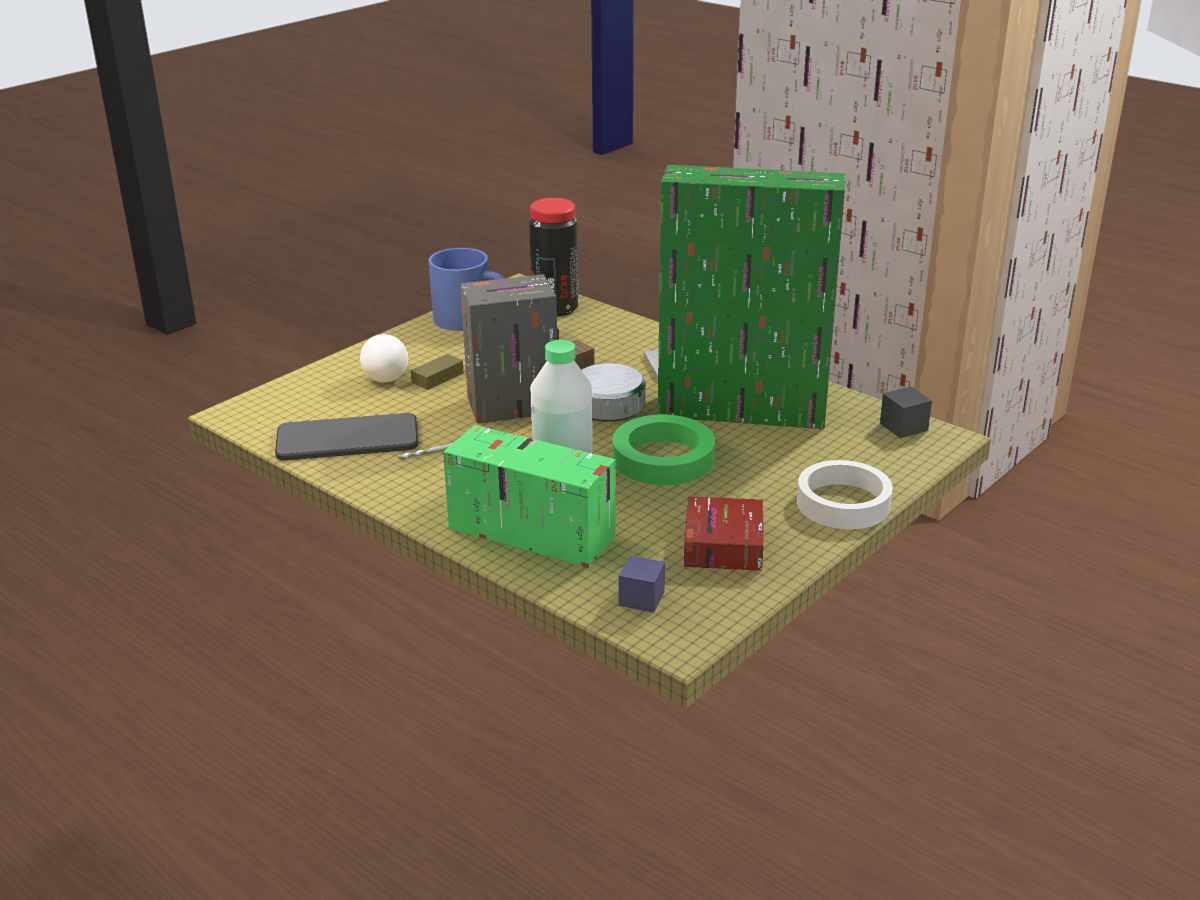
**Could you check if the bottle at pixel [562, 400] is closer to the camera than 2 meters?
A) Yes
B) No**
A) Yes

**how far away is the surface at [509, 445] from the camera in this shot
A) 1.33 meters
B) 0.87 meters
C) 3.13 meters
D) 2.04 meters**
A) 1.33 meters

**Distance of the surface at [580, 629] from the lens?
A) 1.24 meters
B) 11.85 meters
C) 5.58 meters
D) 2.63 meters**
A) 1.24 meters

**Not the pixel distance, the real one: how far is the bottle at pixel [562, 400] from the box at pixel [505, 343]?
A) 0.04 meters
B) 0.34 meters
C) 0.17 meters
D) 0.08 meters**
C) 0.17 meters

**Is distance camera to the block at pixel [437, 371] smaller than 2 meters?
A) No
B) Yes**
B) Yes

